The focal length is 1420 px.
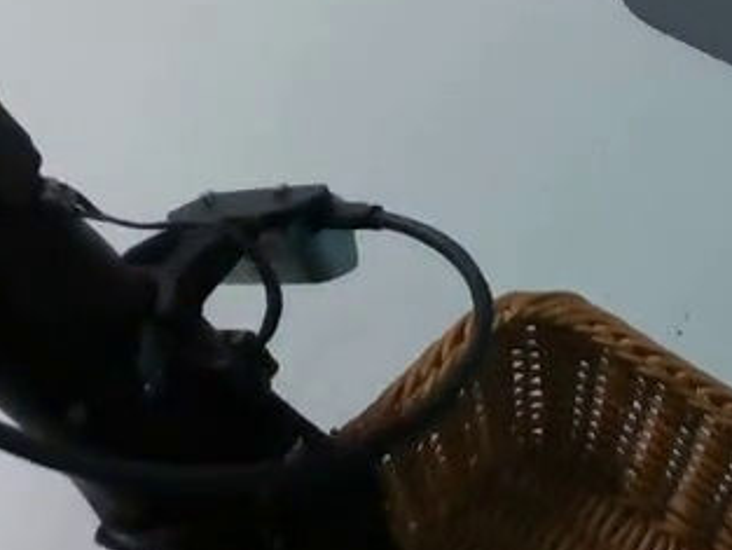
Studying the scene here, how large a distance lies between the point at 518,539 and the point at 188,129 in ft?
0.934

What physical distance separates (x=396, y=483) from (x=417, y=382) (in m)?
0.038

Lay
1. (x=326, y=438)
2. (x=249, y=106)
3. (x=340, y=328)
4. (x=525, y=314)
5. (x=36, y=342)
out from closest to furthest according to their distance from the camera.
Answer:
(x=36, y=342) → (x=326, y=438) → (x=525, y=314) → (x=340, y=328) → (x=249, y=106)

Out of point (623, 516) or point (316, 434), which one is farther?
point (623, 516)

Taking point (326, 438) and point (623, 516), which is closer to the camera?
point (326, 438)

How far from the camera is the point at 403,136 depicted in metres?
0.715

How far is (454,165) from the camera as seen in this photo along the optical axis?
702 millimetres

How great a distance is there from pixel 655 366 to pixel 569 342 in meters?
0.037

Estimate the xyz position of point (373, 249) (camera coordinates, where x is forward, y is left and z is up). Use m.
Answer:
(0.665, -0.003, 0.012)

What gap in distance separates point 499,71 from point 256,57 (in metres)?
0.127

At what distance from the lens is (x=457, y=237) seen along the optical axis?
669 mm

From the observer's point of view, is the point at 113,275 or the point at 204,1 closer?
the point at 113,275

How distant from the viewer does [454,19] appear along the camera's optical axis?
0.775m

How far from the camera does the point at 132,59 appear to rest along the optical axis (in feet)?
2.473

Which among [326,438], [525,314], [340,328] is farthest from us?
[340,328]

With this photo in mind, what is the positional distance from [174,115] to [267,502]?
31.3 cm

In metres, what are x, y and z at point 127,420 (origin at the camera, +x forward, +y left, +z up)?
(0.428, 0.070, -0.043)

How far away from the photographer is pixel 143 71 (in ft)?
2.450

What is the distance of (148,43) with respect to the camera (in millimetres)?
762

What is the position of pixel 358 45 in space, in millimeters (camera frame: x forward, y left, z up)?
(761, 3, 121)

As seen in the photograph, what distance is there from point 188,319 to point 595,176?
0.316 metres

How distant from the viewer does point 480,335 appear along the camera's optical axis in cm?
53.7

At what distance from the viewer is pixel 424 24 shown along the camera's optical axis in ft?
2.534
